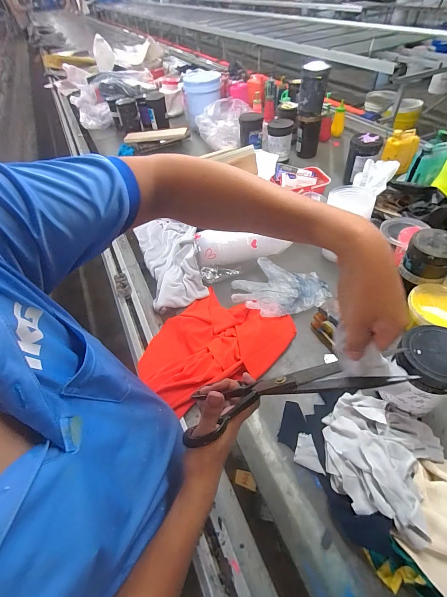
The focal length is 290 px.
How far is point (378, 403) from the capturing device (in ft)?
1.83

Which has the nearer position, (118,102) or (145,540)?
(145,540)

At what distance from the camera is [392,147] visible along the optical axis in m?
1.06

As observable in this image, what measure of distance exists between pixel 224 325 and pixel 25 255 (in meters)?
0.49

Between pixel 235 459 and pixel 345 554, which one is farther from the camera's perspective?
pixel 235 459

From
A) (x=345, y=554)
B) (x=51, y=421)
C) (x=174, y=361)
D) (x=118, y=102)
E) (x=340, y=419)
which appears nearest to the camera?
(x=51, y=421)

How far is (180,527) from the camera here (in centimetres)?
32.8

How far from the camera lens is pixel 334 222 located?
0.26 m

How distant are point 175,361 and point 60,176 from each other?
47.0cm

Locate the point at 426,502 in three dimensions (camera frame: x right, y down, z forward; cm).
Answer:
(30.6, 30.8, 43.3)

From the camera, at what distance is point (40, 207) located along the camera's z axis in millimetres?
257

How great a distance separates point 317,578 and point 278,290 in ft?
1.88

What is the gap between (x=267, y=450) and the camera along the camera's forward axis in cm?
54.8

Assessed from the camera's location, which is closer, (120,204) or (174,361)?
(120,204)

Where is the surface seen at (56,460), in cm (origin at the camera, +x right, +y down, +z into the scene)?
(-13.5, 13.0, 23.2)

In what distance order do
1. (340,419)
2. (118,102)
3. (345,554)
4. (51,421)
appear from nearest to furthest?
(51,421)
(345,554)
(340,419)
(118,102)

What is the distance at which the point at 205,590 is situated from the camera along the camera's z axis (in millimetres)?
411

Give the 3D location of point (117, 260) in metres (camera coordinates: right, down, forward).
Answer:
(-0.329, -0.119, 0.894)

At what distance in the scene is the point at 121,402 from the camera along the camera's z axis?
34.5 centimetres

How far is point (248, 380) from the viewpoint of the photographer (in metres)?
0.41

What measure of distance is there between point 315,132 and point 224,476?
1442 millimetres

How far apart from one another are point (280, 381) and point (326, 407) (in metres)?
0.28

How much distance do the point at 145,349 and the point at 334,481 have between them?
47.1 cm
